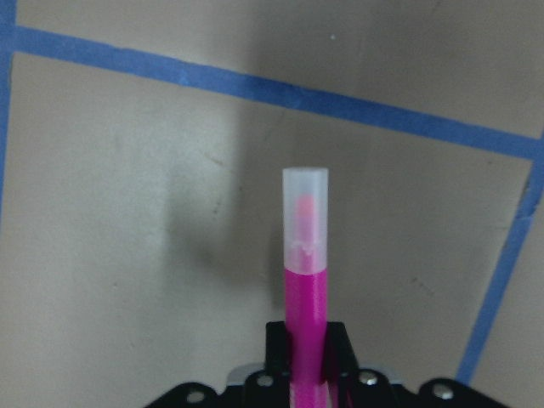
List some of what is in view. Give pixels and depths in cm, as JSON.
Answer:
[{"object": "pen", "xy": [305, 281], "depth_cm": 13.5}]

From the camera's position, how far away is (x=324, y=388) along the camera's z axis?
143 millimetres

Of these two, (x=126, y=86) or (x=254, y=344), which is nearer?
(x=126, y=86)

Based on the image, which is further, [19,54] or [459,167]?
[459,167]

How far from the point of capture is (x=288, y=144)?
17.2 cm

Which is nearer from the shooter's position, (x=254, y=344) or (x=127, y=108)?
(x=127, y=108)

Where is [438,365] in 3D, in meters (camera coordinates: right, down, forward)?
(0.086, 0.084, 0.207)

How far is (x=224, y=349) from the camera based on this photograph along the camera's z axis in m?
0.192

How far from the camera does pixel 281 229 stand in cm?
18.0

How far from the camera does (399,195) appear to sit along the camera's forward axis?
0.599 feet

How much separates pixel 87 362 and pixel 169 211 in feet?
0.279

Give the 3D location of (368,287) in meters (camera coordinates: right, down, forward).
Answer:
(0.046, 0.040, 0.192)

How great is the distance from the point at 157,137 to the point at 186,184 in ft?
0.075

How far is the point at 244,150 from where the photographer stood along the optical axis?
171 mm

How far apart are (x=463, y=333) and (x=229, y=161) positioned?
149mm

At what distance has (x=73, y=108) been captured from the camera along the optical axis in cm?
16.1

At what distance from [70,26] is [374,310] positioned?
183 millimetres

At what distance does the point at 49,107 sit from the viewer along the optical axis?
0.525ft
